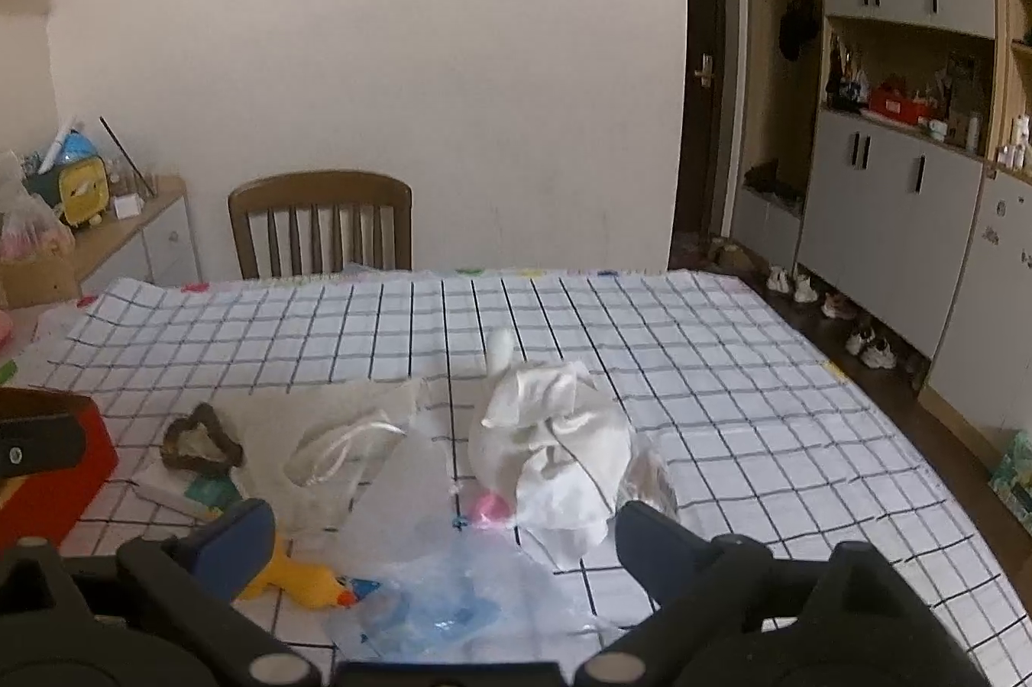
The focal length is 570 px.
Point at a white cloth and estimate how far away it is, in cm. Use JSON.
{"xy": [548, 440], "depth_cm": 33.5}
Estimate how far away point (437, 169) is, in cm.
136.3
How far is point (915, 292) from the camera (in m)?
1.697
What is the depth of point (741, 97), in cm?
261.2
